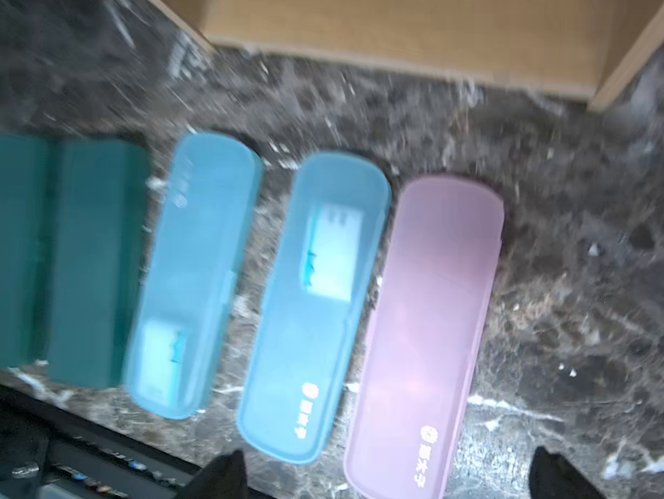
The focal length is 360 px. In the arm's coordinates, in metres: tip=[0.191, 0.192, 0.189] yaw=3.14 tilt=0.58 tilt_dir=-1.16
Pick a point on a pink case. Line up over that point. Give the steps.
Pink case: at (422, 342)
Where the gripper would land: (446, 347)
Gap right in the picture ~ -0.017 m
Gap up in the picture ~ 0.003 m
Picture right, in the arm's axes = (cos(yaw), sin(yaw)) = (cos(3.14), sin(3.14)) = (-1.000, 0.002)
Picture up, in the arm's axes = (-sin(yaw), cos(yaw)) = (-0.002, -1.000)
Move = gap right * picture right + gap up * picture up = -0.017 * (-1.000, 0.002) + 0.003 * (-0.002, -1.000) = (0.017, -0.003) m
New position = tip + move = (0.191, 0.192) + (0.017, -0.003) = (0.208, 0.189) m
Length of the move = sqrt(0.017**2 + (-0.003)**2) = 0.017 m
Lined up to begin with (within 0.02 m)? 0.017 < 0.02, so yes
